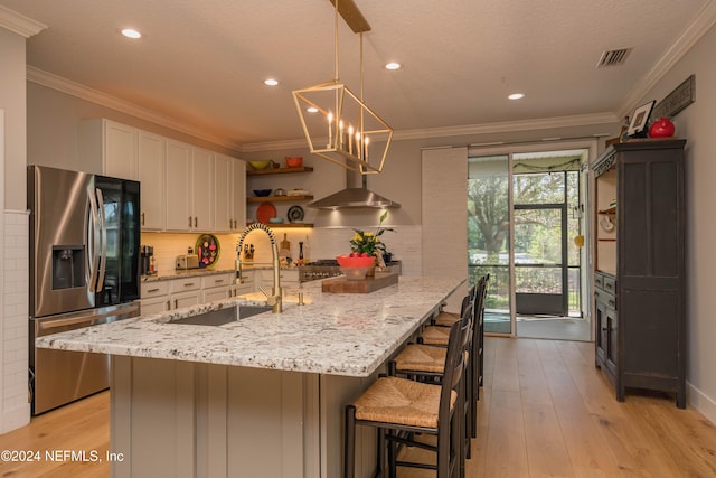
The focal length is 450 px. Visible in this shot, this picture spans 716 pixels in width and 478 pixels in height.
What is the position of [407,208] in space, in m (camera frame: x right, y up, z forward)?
(0.64, 0.39, 5.70)

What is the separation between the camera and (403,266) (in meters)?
5.67

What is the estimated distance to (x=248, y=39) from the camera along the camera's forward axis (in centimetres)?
308

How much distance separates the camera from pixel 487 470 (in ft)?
7.63

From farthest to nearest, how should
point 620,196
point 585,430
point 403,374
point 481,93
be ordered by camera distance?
point 481,93 → point 620,196 → point 585,430 → point 403,374

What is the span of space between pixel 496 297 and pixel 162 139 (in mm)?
4183

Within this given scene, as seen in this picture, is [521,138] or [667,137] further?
[521,138]

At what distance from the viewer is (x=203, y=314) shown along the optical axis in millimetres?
2133

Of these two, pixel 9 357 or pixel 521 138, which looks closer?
pixel 9 357

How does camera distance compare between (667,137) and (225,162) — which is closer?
(667,137)

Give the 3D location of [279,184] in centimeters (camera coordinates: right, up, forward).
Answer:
(-112, 78, 631)

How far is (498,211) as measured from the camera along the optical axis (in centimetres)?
550

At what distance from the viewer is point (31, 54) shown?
3.30 meters

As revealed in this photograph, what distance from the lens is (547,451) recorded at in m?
2.53

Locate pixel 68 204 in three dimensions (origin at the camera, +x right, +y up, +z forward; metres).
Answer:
(-2.12, 0.25, 3.27)

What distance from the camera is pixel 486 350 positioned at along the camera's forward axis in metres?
4.82

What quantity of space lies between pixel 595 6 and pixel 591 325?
12.4 ft

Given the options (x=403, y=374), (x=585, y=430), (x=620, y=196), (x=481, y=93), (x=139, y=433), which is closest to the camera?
(x=139, y=433)

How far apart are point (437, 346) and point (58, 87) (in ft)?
12.4

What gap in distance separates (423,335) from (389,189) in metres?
3.18

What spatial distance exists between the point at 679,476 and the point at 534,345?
2822 mm

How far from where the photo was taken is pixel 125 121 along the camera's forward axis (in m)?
4.50

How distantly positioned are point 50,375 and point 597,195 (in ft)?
16.2
